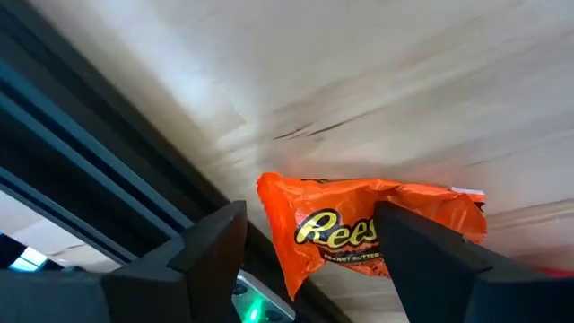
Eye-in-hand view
<question>Would lining up on the orange candy @ (360, 235) mean heading right? Reply YES or NO.</question>
<answer>YES</answer>
<question>Homework: in the wrist camera image, how far above or below the gripper axis is the orange candy @ (360, 235)? (Unit: centimeters)</question>
<answer>down 0.5 centimetres</answer>
